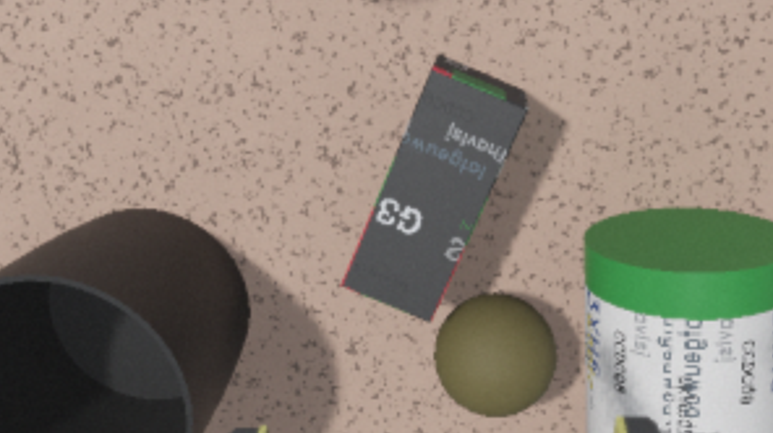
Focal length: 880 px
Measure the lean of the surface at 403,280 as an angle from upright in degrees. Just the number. 90
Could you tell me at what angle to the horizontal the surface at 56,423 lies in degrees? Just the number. 87
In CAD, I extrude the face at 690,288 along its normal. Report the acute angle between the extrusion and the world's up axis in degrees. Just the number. 10
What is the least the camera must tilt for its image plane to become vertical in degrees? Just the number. 72
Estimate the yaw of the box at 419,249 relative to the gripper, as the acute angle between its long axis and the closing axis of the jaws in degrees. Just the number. 66
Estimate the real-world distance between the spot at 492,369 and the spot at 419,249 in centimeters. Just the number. 5
